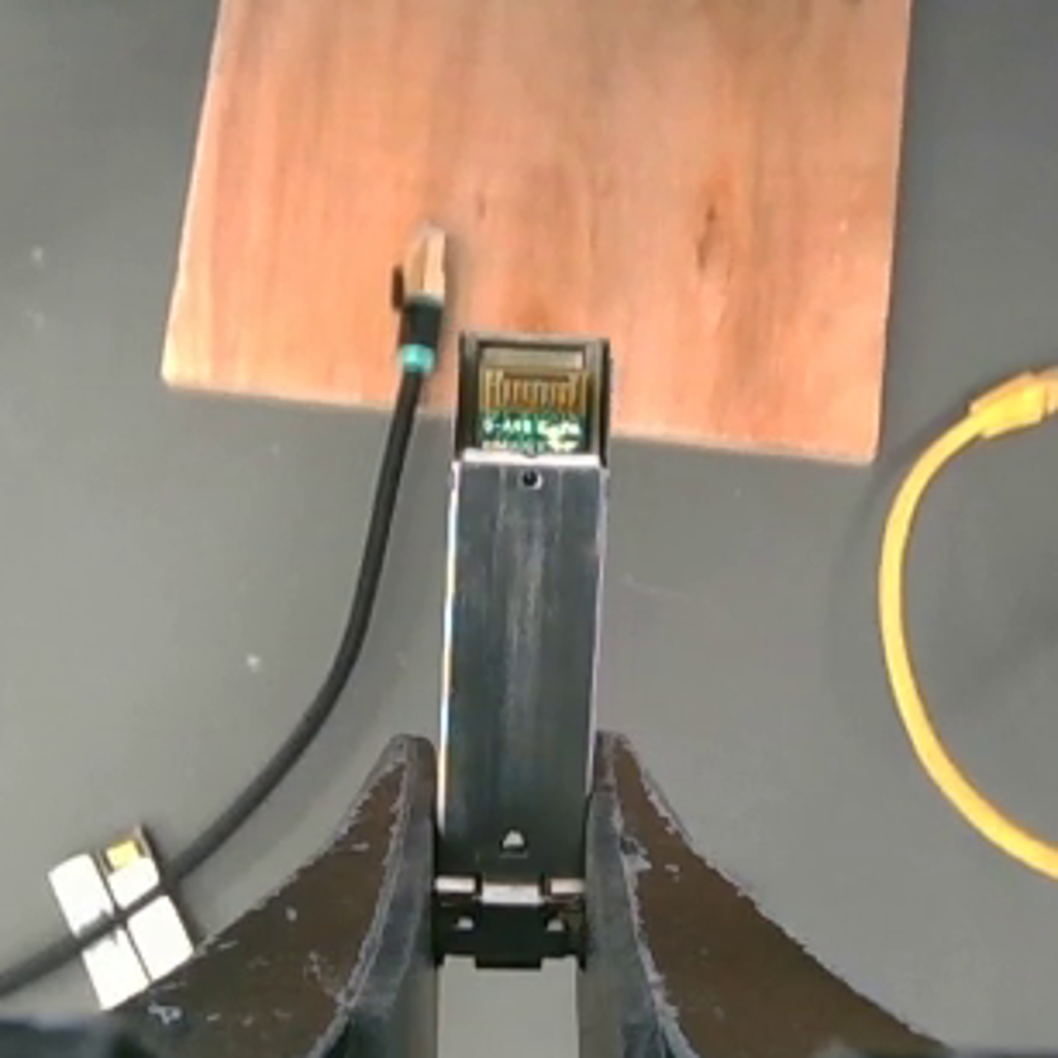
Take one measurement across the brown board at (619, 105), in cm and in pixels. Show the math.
Real span ≈ 22.2 cm
Edges: (210, 60), (902, 137)
Apparent span = √((902 - 210)² + (137 - 60)²) = 696 px
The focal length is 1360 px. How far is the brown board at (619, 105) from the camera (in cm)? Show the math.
Depth = focal length × real span / apparent span = 1360 × 22.2 / 696 = 43.4 cm
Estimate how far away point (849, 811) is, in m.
0.412
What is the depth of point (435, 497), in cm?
42.0
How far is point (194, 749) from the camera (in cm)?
41.0
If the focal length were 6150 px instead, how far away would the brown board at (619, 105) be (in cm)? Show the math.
Depth = focal length × real span / apparent span = 6150 × 22.2 / 696 = 196.2 cm
